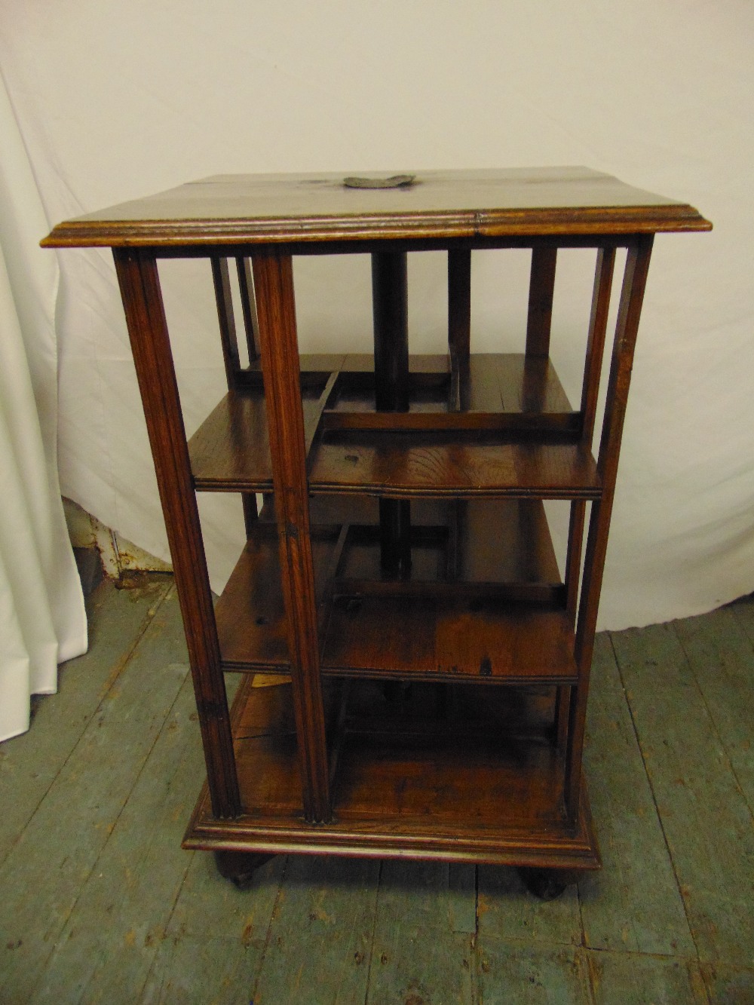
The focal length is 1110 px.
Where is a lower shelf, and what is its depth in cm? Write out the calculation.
Pixel: (404, 789)
Edge pixels: (205, 786), (585, 798)
Size in the image = √((585 - 205)² + (798 - 786)²) = 380 px
Physical size ≈ 39.3 cm
Distance = focal length · physical size / size in the image = 1110 · 39.3 / 380 = 114.8 cm
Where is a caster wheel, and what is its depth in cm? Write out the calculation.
Pixel: (240, 865)
Edge pixels: (217, 868), (274, 857)
Size in the image = √((274 - 217)² + (868 - 857)²) = 58 px
Physical size ≈ 5.9 cm
Distance = focal length · physical size / size in the image = 1110 · 5.9 / 58 = 112.9 cm
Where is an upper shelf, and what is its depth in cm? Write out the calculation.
Pixel: (384, 212)
Edge pixels: (42, 242), (691, 207)
Size in the image = √((691 - 42)² + (242 - 207)²) = 650 px
Physical size ≈ 50.0 cm
Distance = focal length · physical size / size in the image = 1110 · 50.0 / 650 = 85.4 cm
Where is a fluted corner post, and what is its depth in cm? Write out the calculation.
Pixel: (605, 504)
Edge pixels: (569, 817), (642, 234)
Size in the image = √((642 - 569)² + (817 - 234)²) = 588 px
Physical size ≈ 50.1 cm
Distance = focal length · physical size / size in the image = 1110 · 50.1 / 588 = 94.6 cm
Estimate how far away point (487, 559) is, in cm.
120.4
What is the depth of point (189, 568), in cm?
99.9
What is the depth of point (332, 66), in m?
1.247
